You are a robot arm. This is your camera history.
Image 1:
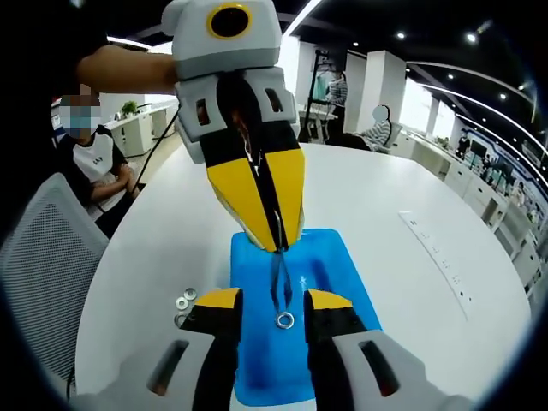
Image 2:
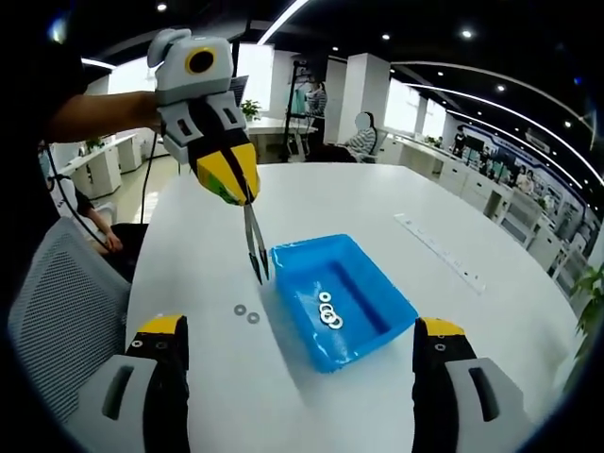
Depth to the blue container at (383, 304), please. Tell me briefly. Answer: Looks like 22.9 cm.
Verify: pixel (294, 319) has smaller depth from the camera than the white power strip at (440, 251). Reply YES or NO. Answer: YES.
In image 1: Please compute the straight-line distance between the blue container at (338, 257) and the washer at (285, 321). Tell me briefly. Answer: Somewhere around 9.2 cm.
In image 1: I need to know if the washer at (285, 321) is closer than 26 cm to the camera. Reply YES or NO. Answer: YES.
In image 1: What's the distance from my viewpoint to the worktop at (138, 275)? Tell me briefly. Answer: About 17.7 cm.
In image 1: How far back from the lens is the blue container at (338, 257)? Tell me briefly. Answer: 19.1 cm from the camera.
